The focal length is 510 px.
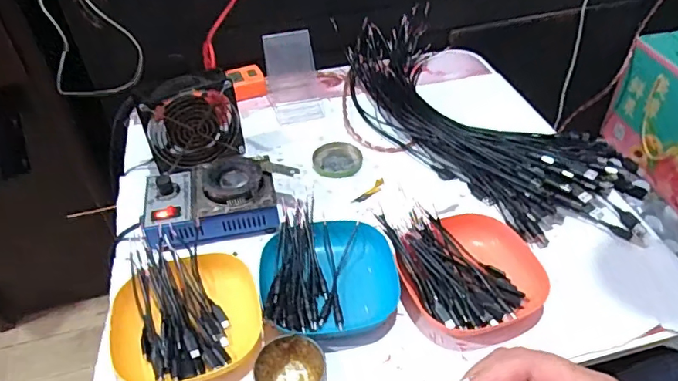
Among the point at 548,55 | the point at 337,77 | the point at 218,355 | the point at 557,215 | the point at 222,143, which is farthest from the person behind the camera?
the point at 548,55

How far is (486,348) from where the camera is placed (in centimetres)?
48.8

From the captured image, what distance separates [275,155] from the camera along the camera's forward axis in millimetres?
711

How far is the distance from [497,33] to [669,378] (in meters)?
0.641

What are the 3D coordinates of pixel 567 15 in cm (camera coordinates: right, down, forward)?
(41.2, -31.7, 93.0)

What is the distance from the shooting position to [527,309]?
0.510m

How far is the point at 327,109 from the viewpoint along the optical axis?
0.788 meters

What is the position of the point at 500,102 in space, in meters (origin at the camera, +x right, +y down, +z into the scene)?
(0.253, -0.137, 0.804)

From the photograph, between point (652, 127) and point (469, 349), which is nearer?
point (469, 349)

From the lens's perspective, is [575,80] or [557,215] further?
[575,80]

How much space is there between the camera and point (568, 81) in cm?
103.5

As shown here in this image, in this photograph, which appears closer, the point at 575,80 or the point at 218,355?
the point at 218,355

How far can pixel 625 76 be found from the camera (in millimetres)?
1058

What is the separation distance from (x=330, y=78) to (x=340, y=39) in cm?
6.4

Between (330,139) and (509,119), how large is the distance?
0.893ft

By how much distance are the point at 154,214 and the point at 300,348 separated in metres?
0.232

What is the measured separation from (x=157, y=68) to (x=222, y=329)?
1.453ft

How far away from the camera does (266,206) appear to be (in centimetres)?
58.7

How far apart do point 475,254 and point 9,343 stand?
3.415ft

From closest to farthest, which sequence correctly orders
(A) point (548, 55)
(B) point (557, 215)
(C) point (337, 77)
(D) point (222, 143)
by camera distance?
(B) point (557, 215) < (D) point (222, 143) < (C) point (337, 77) < (A) point (548, 55)

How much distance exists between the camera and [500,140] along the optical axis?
0.689m

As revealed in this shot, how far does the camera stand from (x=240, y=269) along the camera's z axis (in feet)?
1.789

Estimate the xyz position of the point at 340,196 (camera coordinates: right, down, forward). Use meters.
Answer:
(0.002, 0.007, 0.653)
